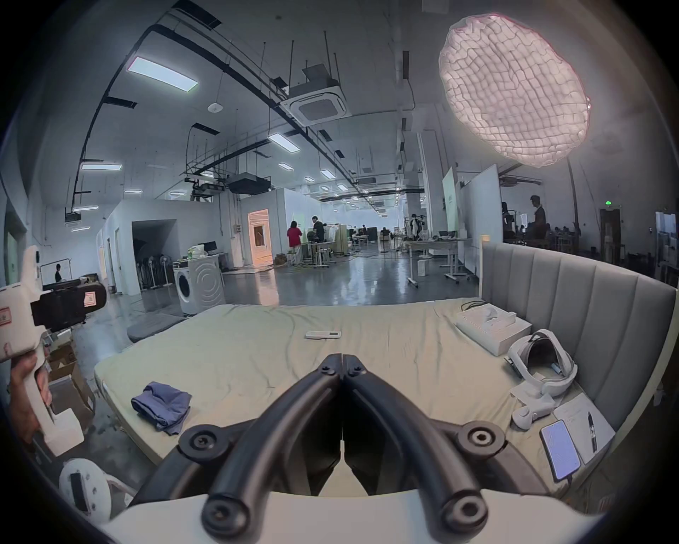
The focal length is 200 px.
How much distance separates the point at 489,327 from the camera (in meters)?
0.60

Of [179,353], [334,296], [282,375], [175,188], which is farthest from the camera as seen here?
[175,188]

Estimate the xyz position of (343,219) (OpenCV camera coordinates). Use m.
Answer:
(0.156, -1.993, 7.462)

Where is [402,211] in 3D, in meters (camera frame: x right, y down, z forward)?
(2.318, -2.218, 6.914)

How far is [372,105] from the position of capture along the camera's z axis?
15.906ft

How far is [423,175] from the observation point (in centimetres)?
550.1

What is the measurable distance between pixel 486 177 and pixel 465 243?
180.1cm

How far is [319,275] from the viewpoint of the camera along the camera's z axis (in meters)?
4.94

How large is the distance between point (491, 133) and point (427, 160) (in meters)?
5.51

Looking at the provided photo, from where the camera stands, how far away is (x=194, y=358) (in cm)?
67.8

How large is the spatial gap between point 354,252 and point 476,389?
6.97 m

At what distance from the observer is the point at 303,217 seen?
24.821 ft

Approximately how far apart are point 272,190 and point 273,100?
4994 mm

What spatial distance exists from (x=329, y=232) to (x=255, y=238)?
124.03 inches

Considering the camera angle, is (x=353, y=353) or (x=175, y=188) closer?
(x=353, y=353)

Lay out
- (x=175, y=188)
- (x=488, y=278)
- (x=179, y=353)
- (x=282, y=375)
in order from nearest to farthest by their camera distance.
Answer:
(x=282, y=375) → (x=179, y=353) → (x=488, y=278) → (x=175, y=188)

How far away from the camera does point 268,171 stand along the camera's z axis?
24.030 ft

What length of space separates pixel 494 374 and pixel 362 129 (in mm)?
7934

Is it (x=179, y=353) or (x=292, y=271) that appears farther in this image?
(x=292, y=271)

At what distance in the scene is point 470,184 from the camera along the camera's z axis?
117.15 inches

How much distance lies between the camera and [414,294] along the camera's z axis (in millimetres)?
2847

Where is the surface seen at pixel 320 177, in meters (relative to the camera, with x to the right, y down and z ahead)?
(-0.744, -3.820, 7.510)

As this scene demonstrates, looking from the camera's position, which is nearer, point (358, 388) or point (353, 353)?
point (358, 388)
